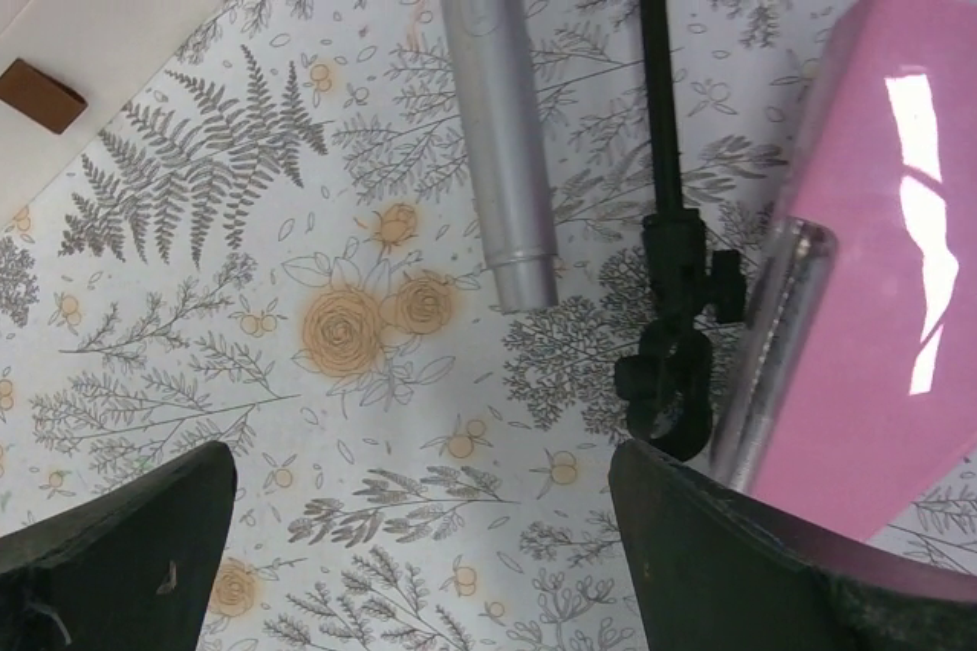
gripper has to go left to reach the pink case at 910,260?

no

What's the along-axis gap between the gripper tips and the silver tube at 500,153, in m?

approx. 0.16 m

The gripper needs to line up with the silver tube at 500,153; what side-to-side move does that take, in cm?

3 cm right

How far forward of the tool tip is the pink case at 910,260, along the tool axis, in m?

approx. 0.07 m

